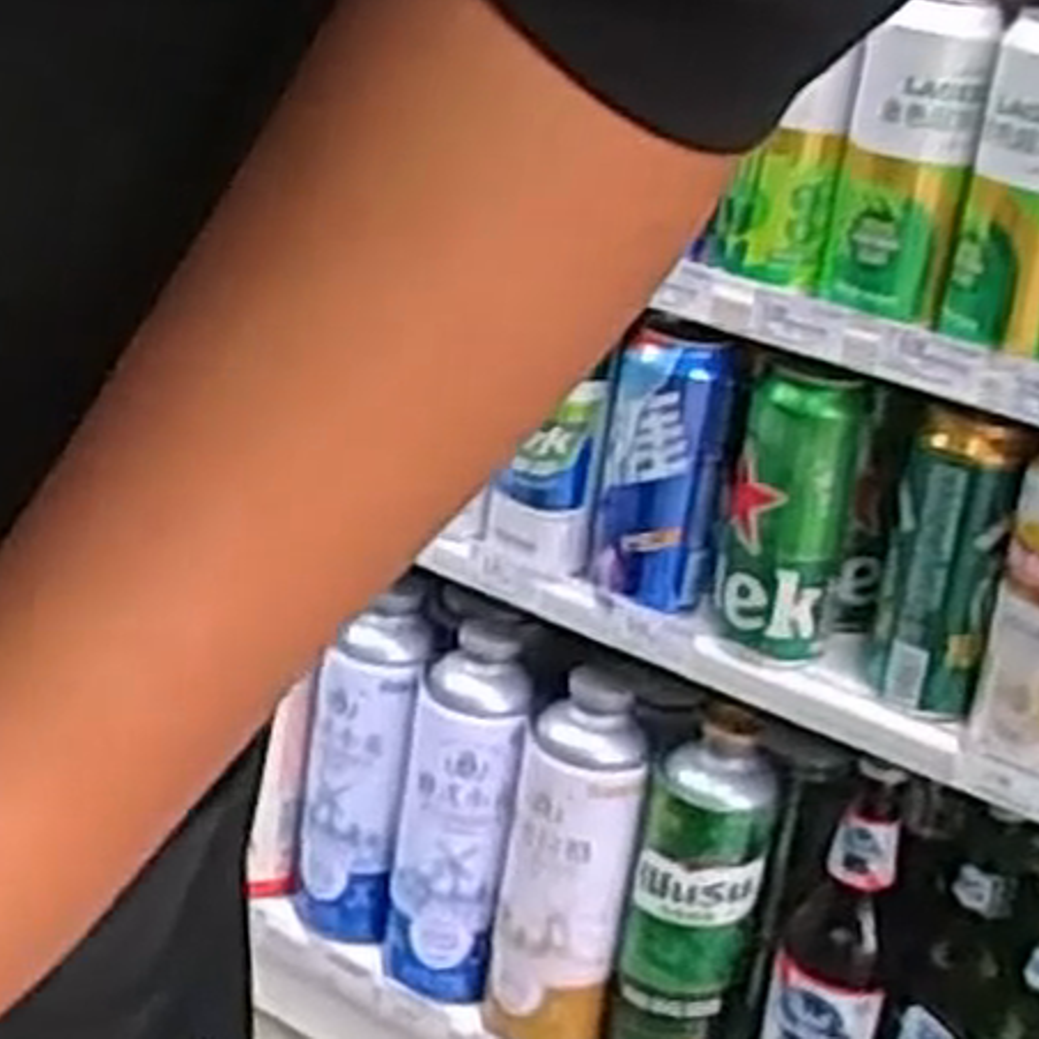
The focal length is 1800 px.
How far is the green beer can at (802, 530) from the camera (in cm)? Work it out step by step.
Edge pixels: (818, 371), (760, 656)
Physical span ≈ 15.7 cm
Span in pixels = √((818 - 760)² + (656 - 371)²) = 291 px
Distance = focal length · physical span / span in pixels = 1800 · 15.7 / 291 = 97.1 cm
